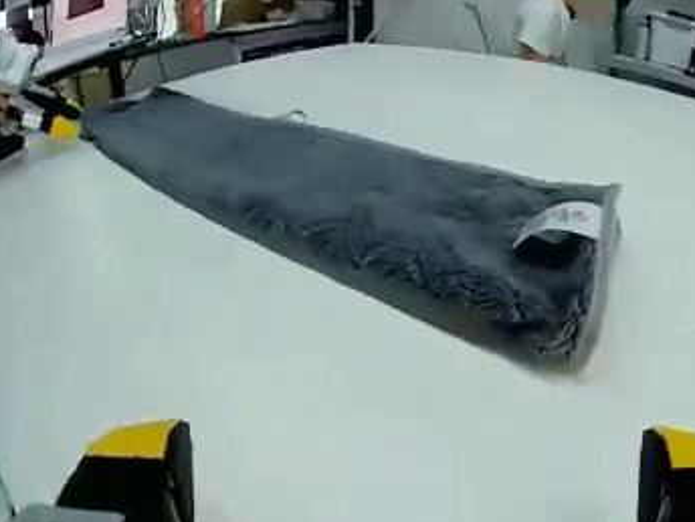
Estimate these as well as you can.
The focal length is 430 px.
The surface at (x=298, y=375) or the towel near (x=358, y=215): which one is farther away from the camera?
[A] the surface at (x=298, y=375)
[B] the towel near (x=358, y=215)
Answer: B
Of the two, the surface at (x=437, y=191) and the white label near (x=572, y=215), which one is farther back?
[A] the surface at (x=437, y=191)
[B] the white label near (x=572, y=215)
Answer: A
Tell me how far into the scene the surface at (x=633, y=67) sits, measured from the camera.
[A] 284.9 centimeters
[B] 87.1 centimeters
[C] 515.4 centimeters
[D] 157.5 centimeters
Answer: D
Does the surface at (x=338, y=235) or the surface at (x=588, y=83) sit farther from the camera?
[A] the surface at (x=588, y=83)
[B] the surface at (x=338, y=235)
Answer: A
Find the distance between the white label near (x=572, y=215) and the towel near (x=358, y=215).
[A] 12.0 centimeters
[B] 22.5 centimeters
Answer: A
